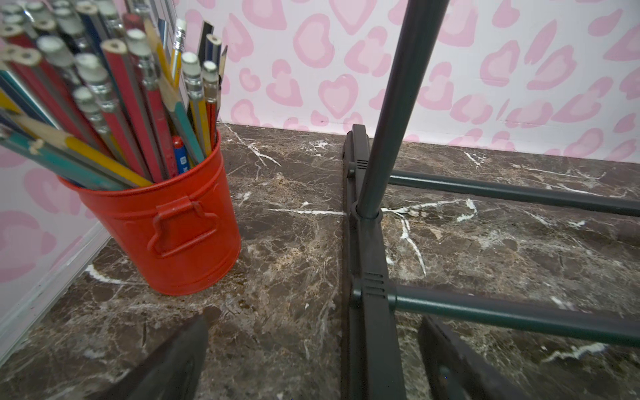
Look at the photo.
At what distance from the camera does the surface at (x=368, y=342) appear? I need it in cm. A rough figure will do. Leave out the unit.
14
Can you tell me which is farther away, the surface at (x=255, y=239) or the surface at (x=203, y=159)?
surface at (x=255, y=239)
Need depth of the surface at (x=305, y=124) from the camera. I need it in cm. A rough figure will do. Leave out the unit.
46
